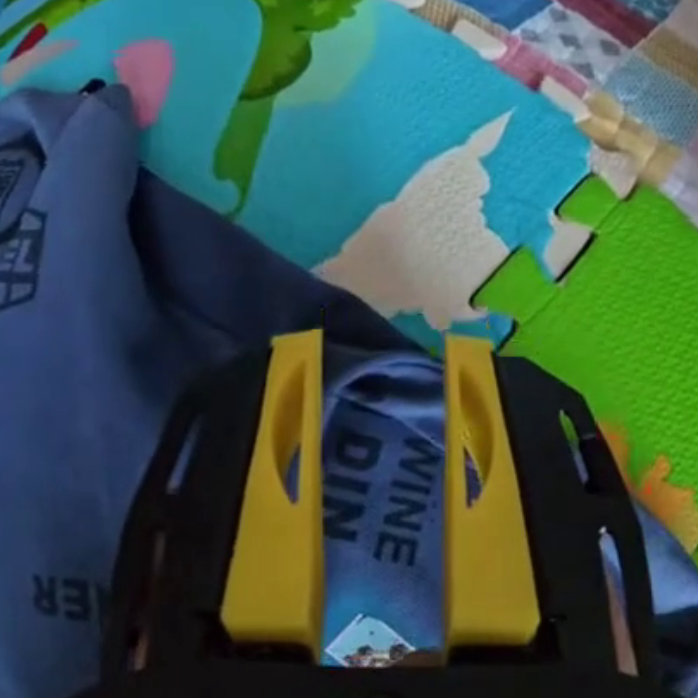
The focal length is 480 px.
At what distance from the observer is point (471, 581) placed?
6.4cm

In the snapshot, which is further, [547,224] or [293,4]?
[293,4]

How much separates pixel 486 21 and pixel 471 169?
15.8 cm

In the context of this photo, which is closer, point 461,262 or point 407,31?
point 461,262

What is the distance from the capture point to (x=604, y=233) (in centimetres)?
26.6

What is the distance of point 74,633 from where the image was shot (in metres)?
0.200

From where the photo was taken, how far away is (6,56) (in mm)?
334

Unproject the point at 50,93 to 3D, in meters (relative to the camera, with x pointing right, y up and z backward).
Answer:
(-0.234, 0.195, -0.306)

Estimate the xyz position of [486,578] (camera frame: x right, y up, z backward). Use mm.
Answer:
(20, -33, -64)

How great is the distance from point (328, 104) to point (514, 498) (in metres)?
0.293

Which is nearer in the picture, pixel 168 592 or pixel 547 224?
pixel 168 592

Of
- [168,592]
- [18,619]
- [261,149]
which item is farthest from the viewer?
[261,149]

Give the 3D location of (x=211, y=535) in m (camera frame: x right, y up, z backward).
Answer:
(-0.022, -0.029, -0.071)

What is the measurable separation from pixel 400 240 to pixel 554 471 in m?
0.207

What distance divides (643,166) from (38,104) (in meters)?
0.443

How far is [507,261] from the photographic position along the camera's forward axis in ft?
0.859

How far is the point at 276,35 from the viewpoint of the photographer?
0.317 metres

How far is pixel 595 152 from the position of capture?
0.933 ft

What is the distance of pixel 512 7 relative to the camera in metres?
0.330

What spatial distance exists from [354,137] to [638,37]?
290 mm

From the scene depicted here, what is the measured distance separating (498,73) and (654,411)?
0.251 metres

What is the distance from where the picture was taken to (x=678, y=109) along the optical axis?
0.301m

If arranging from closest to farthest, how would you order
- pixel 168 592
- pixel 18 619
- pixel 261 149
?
pixel 168 592
pixel 18 619
pixel 261 149
